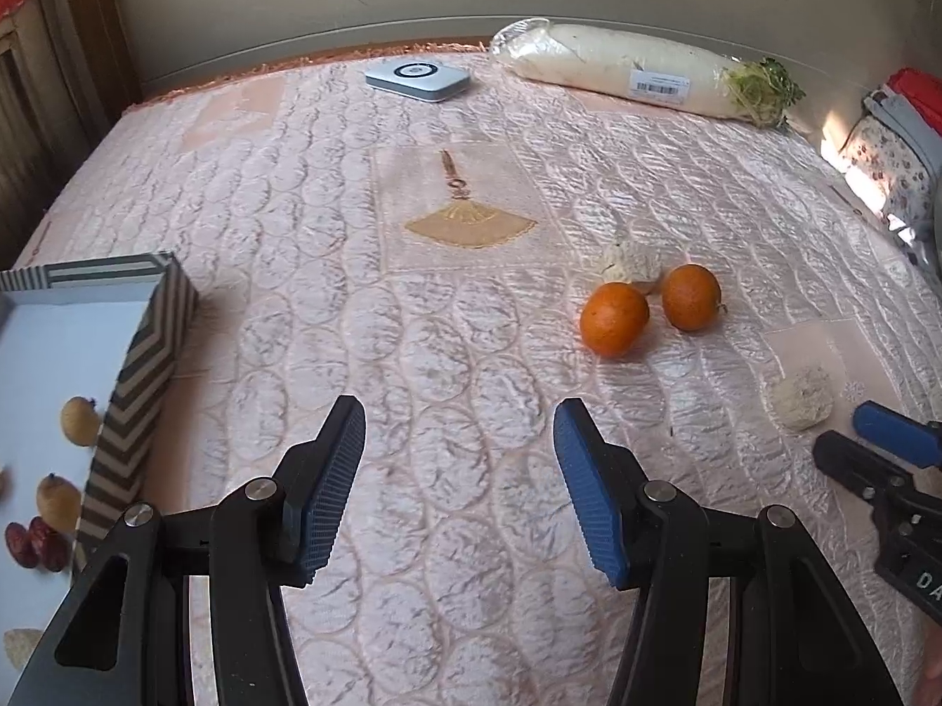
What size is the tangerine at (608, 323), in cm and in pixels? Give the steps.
Physical span: about 3.3 cm
Endpoints: (590, 349), (634, 288)
Span in pixels = sqrt((634 - 590)^2 + (349 - 288)^2) = 75 px
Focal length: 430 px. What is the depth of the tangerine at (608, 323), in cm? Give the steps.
Depth = focal length * physical span / span in pixels = 430 * 3.3 / 75 = 18.9 cm
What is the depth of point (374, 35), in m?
0.60
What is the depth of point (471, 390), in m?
0.18
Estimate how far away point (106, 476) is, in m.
0.12
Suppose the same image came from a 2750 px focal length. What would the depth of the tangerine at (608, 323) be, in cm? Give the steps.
Depth = focal length * physical span / span in pixels = 2750 * 3.3 / 75 = 121.0 cm
